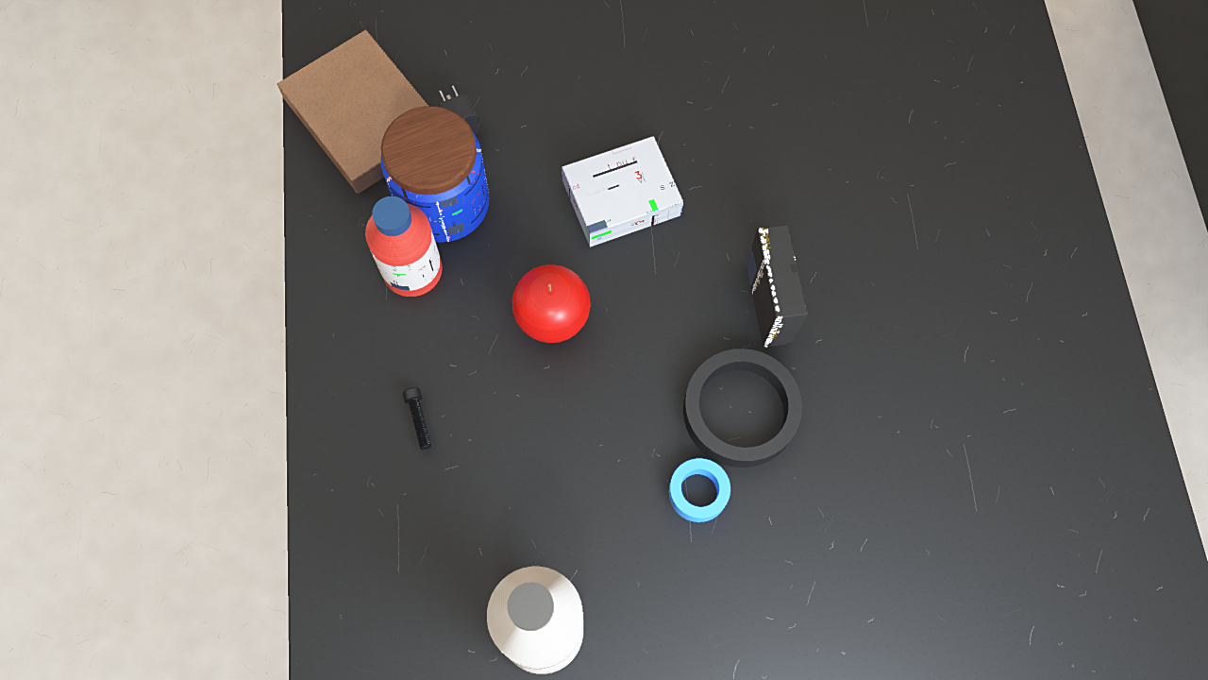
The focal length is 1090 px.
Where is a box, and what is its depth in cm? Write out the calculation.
Location: (776, 286)
Edges: (764, 228), (787, 343)
Size in the image = √((787 − 764)² + (343 − 228)²) = 117 px
Real size ≈ 10.2 cm
Depth = focal length × real size ÷ size in the image = 1090 × 10.2 ÷ 117 = 95.0 cm
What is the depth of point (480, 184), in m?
0.946
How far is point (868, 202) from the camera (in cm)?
101.4
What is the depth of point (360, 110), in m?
1.009
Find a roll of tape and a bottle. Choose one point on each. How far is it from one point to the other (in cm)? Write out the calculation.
Roll of tape: at (708, 471), depth ≈ 90.9 cm
Bottle: at (403, 246), depth ≈ 89.5 cm
Offset across the image ≈ 31.4 cm
Depth offset = 90.9 − 89.5 = 1.4 cm
Total distance = √(offset across the image² + depth offset²) = √(31.4² + 1.4²) = 31.4 cm
